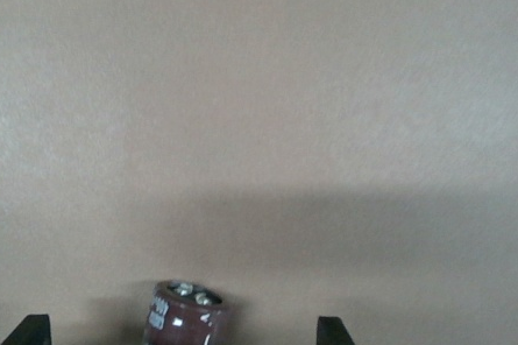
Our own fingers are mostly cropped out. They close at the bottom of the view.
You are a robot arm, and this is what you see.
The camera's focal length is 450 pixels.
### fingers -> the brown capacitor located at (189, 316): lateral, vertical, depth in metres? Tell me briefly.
I'd say 0.002 m right, 0.012 m up and 0.006 m back.

